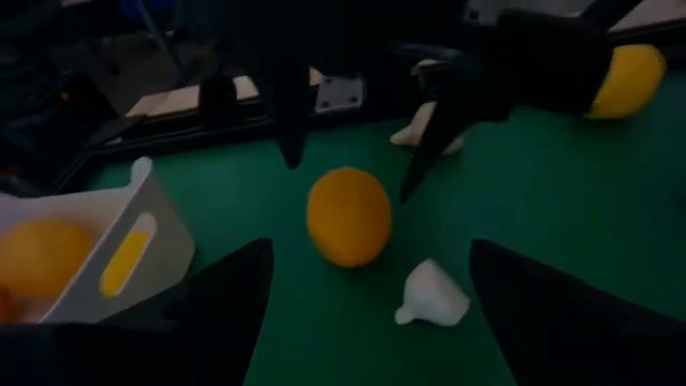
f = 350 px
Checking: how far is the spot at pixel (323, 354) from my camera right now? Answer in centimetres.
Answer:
roughly 19.9 cm
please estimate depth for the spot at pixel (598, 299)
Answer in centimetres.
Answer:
roughly 6.8 cm
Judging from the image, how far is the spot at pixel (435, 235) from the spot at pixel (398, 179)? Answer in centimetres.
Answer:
roughly 6.5 cm
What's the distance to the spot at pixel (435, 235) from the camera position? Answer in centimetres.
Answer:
roughly 24.0 cm
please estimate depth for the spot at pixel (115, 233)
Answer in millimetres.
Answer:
roughly 196 mm
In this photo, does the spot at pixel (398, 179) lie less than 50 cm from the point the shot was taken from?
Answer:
yes
